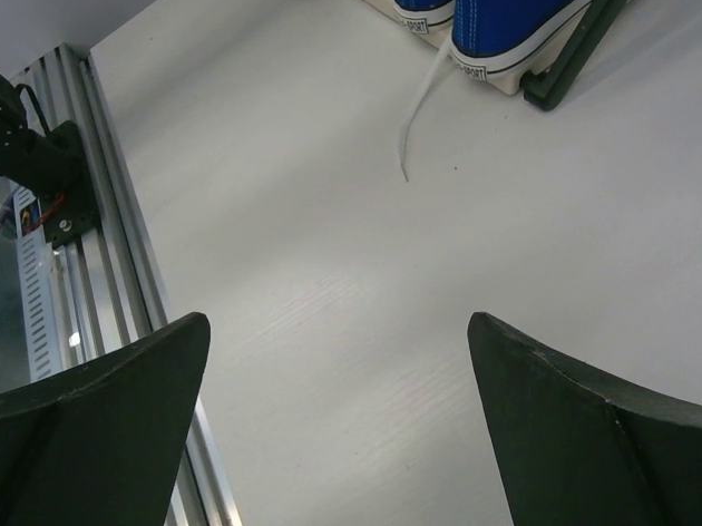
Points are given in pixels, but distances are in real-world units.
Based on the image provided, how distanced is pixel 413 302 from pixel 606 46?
0.919ft

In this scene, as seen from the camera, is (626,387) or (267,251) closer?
(626,387)

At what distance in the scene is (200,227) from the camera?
447 millimetres

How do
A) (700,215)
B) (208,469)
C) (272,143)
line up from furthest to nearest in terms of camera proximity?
(272,143), (208,469), (700,215)

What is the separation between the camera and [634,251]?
0.30 m

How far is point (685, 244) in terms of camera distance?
296 mm

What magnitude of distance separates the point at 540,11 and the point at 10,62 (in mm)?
785

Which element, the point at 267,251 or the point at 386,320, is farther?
the point at 267,251

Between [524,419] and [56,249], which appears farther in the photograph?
[56,249]

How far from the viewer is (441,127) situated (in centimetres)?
39.8

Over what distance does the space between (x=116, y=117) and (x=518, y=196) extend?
0.52 m

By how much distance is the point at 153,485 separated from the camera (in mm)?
105

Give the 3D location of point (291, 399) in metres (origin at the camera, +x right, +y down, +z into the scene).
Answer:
(-0.047, 0.108, 0.343)

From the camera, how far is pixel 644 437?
0.206 feet

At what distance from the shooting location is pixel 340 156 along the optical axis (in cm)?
42.3

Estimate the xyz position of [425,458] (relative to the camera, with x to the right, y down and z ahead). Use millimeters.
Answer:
(51, 134, 296)

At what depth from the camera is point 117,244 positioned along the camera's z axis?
18.69 inches

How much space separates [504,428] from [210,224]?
0.38m

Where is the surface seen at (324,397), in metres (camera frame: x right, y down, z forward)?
(-0.020, 0.103, 0.335)

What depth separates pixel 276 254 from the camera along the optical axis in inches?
15.83

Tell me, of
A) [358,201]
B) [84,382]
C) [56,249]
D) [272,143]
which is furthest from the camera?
[56,249]

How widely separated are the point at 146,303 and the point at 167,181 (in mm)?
144

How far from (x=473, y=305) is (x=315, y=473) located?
16.9cm
